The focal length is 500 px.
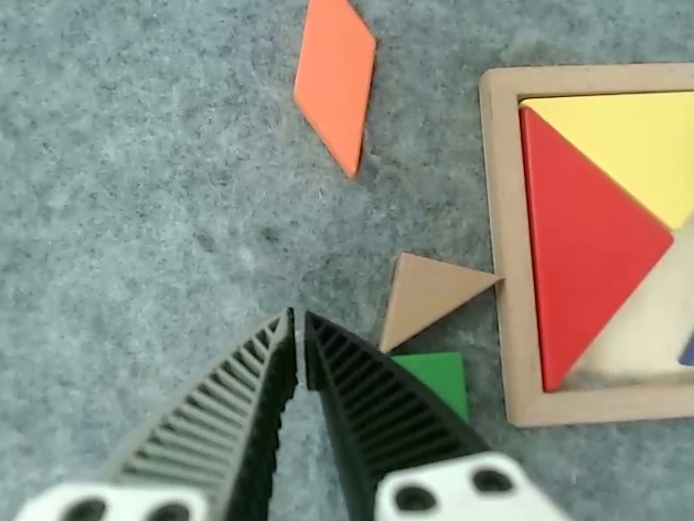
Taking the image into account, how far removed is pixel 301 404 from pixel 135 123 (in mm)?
108

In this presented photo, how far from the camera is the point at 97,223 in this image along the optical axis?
0.527 feet

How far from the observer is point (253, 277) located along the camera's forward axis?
16.2 cm

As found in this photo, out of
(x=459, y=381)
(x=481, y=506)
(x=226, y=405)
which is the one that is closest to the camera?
(x=481, y=506)

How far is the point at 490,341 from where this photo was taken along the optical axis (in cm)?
17.2

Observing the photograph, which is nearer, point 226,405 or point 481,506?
point 481,506

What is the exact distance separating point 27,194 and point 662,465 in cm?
23.2

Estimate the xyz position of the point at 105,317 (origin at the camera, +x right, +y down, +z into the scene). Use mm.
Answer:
(-77, 18, 158)

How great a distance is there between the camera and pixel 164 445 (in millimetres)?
86

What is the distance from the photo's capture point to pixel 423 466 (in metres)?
0.082

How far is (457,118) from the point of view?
17.8 centimetres

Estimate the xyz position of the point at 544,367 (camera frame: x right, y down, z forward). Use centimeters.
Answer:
(6.6, 3.5, 16.8)

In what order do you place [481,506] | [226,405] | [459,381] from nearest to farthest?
1. [481,506]
2. [226,405]
3. [459,381]

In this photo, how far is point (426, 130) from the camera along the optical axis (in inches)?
6.95

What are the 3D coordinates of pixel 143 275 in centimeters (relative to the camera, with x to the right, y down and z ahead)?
(-6.5, 0.5, 15.9)

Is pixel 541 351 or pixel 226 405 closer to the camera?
pixel 226 405

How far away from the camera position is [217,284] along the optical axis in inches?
6.32

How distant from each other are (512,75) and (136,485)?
0.530 feet

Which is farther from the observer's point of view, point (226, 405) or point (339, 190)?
point (339, 190)

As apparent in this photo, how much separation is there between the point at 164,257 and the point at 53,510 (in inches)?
3.87

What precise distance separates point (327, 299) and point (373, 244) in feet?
0.080

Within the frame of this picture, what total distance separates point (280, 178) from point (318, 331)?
65 mm

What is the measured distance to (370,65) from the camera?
172 mm
